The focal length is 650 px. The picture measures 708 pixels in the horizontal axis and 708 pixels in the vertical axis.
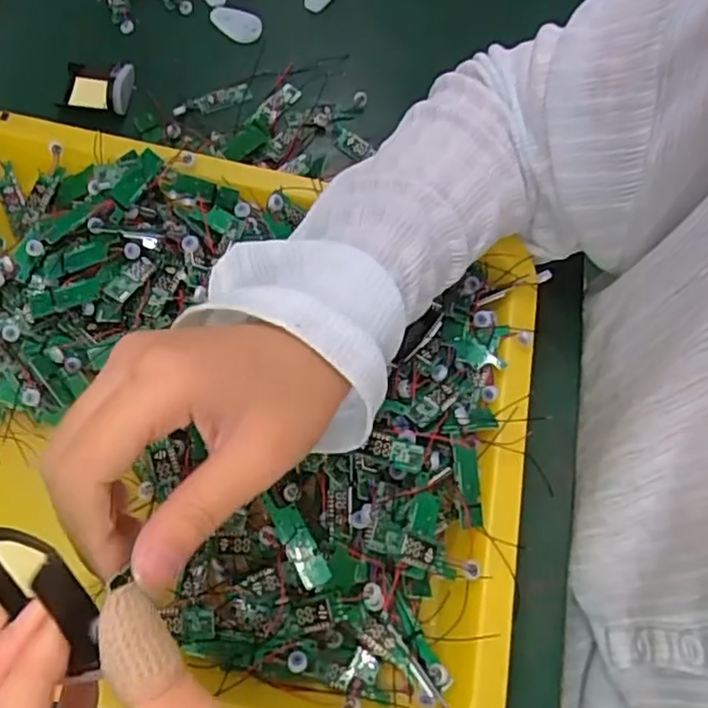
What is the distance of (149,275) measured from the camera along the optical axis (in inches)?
12.43

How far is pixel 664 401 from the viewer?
266 mm

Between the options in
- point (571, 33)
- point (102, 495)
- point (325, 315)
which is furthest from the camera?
point (571, 33)

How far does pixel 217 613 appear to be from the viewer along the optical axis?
0.284 metres

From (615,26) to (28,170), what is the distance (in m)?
0.293

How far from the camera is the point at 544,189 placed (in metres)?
0.313

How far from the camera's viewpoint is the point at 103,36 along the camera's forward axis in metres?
0.405

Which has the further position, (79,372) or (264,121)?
(264,121)

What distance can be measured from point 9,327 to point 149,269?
2.89 inches

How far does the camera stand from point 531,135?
0.307 meters

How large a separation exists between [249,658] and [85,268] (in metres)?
0.199

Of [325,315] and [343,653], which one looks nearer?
[325,315]

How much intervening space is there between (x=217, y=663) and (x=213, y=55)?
13.77 inches

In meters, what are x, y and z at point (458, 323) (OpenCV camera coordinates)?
(0.050, -0.016, 0.329)

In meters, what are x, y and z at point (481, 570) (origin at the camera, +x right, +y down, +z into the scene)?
(0.053, 0.093, 0.292)

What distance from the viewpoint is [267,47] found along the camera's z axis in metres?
0.404

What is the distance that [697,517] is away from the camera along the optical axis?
266 millimetres

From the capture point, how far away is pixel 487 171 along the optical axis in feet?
0.980

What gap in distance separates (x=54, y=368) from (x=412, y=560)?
0.626 feet

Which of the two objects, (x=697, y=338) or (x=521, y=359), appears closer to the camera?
(x=697, y=338)

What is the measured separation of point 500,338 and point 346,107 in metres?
0.182

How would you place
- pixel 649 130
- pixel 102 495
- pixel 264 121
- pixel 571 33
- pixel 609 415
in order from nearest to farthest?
pixel 102 495 < pixel 649 130 < pixel 571 33 < pixel 609 415 < pixel 264 121

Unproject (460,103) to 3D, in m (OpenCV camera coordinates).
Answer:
(0.049, -0.120, 0.310)
